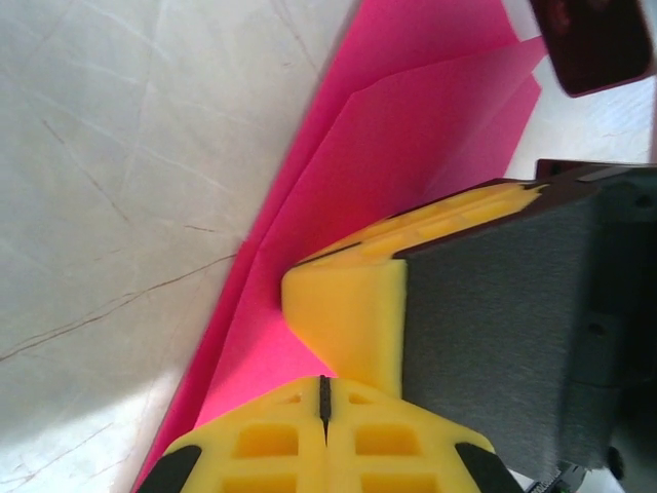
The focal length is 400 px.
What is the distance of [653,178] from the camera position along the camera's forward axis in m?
0.071

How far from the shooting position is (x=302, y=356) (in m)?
0.122

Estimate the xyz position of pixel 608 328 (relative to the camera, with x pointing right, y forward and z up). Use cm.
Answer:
(5.5, 7.7, -1.5)

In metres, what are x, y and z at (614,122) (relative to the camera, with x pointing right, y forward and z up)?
(0.156, 0.213, 0.067)

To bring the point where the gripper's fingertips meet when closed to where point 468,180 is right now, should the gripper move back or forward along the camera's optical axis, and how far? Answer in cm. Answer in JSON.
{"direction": "forward", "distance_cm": 5.4}

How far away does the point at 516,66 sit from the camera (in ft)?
0.465

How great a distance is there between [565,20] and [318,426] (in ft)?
0.368

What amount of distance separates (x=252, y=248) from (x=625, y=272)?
0.259 ft

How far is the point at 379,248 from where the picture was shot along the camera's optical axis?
91 mm

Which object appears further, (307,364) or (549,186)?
(307,364)

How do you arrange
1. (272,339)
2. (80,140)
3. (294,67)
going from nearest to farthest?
1. (80,140)
2. (294,67)
3. (272,339)

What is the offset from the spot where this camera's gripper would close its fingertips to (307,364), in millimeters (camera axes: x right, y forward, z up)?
(-6, 32, -1)

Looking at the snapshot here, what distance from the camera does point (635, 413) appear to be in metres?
0.080

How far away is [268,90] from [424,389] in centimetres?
7.2

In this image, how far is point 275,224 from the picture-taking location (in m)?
0.102

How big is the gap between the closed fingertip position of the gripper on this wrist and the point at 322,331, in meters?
0.016

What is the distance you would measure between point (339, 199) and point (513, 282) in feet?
0.173

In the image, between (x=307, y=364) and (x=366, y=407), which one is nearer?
(x=366, y=407)

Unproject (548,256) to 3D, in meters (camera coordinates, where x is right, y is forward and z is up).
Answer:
(0.040, 0.070, -0.001)

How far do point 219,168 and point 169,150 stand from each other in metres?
0.011

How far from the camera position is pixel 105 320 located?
0.276 ft

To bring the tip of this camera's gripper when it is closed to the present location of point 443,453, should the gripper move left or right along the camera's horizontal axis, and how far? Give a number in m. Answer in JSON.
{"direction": "right", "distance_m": 0.018}

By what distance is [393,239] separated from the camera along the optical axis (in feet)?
0.306

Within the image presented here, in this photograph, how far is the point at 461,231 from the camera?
77mm

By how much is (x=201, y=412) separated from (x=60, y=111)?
0.254ft

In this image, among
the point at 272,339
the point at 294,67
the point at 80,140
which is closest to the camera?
the point at 80,140
